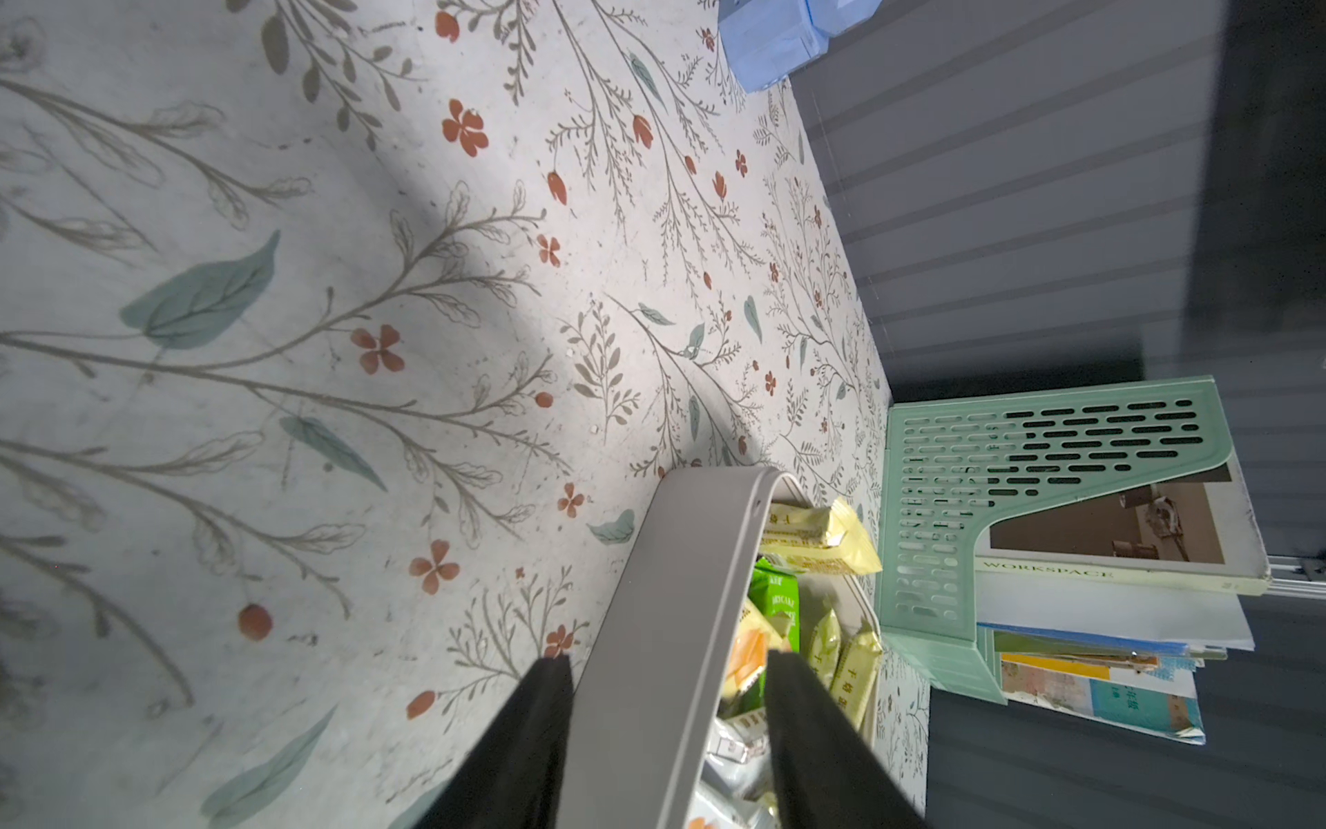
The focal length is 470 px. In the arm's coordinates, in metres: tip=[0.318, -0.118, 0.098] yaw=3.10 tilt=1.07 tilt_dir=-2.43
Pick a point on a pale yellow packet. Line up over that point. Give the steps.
Pale yellow packet: pixel (817, 539)
Going straight down, the gripper lands at: (450, 618)
Error right in the picture ≈ 0.132 m
Error up in the picture ≈ 0.017 m
Picture right, in the arm's axes = (cos(yaw), sin(yaw)) = (cos(3.10), sin(3.10)) = (-0.999, 0.042)
Picture up, in the arm's axes = (-sin(yaw), cos(yaw)) = (-0.042, -0.999)
Move = error right * picture right + error up * picture up = 0.132 * (-0.999, 0.042) + 0.017 * (-0.042, -0.999) = (-0.133, -0.011) m
New position = tip + move = (0.318, -0.118) + (-0.133, -0.011) = (0.185, -0.129) m
Length of the move = sqrt((-0.133)^2 + (-0.011)^2) = 0.133 m
Lined up before the move (within 0.02 m)? 0.133 >= 0.02, so no
